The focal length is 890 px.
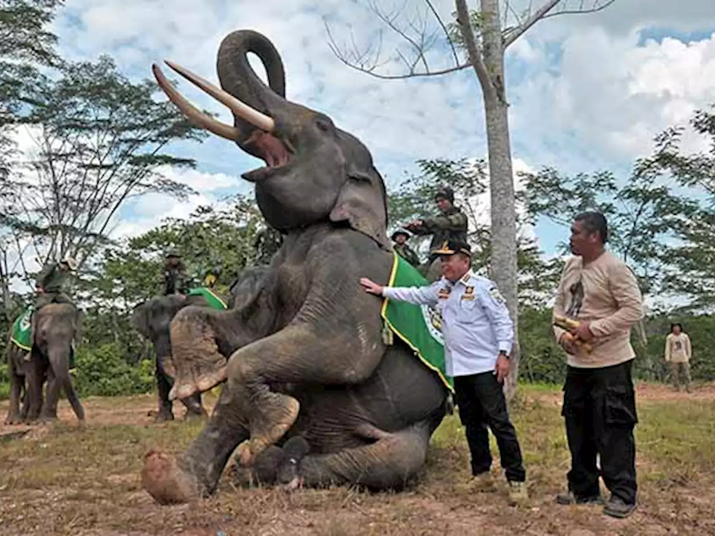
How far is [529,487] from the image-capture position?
531 centimetres

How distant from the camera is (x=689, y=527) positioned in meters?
4.30

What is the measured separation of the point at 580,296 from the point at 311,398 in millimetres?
1583

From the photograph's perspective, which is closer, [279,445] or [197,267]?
[279,445]

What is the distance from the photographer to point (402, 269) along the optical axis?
5.16m

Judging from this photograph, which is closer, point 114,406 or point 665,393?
point 114,406

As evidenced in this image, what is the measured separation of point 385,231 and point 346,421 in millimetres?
1171

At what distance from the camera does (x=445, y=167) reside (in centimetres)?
2669

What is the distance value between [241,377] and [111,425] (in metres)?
6.11

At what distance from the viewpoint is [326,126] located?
210 inches

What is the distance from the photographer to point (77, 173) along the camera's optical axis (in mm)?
25369

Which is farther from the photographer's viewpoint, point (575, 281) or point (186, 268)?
point (186, 268)

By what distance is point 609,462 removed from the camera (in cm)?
463

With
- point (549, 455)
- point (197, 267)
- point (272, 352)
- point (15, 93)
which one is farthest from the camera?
point (15, 93)

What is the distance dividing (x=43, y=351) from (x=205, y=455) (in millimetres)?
6329

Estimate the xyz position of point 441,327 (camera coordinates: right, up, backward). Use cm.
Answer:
(51, -37, -549)

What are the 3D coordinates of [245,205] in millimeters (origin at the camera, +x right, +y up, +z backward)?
(-3115, 1750, -24712)

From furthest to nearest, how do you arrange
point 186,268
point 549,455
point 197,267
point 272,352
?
point 197,267, point 186,268, point 549,455, point 272,352

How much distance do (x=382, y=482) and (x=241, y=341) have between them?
3.94ft

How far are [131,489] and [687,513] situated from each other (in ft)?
10.1

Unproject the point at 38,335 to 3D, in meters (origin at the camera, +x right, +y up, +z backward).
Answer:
(-3.67, -0.77, -10.17)

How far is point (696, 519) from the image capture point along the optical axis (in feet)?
14.6

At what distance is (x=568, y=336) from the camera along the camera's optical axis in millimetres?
4693
